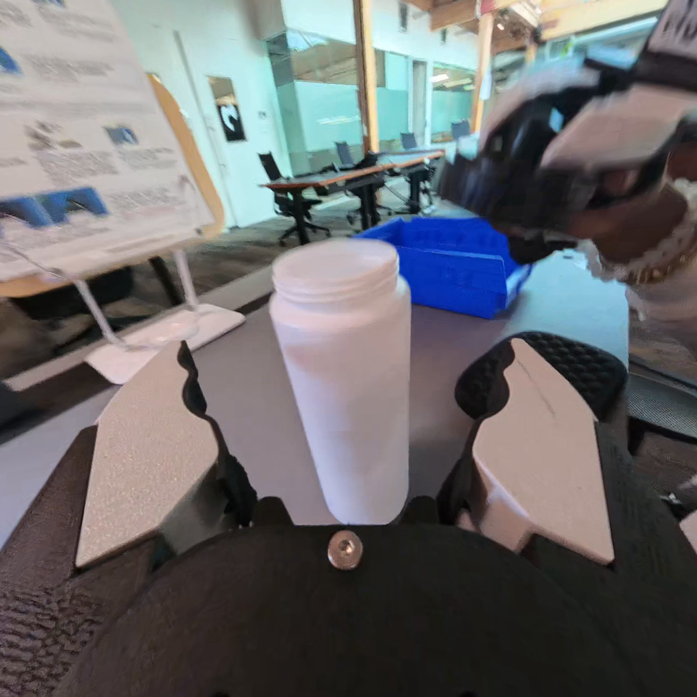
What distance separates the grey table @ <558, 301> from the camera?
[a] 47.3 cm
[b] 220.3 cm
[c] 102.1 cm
[a]

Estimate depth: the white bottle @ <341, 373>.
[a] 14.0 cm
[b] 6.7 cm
[a]

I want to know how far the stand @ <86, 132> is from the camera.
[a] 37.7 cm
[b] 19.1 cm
[a]

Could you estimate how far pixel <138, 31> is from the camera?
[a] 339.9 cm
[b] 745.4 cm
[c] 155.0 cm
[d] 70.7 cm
[a]

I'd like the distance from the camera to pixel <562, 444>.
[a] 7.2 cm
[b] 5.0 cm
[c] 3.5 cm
[a]

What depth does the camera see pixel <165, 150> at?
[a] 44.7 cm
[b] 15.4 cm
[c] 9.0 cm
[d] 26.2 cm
[a]

